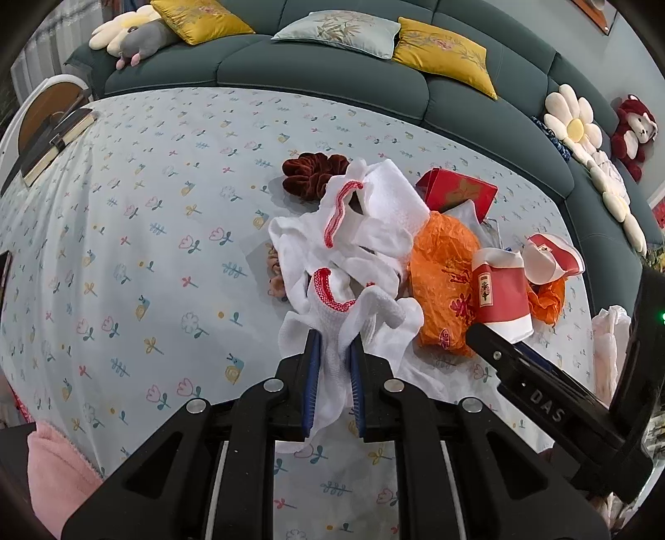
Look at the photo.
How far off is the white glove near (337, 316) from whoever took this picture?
11.6 cm.
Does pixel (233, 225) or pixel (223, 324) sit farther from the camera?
Pixel (233, 225).
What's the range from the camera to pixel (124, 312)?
16.4 cm.
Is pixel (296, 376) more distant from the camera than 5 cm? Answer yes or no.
Yes.
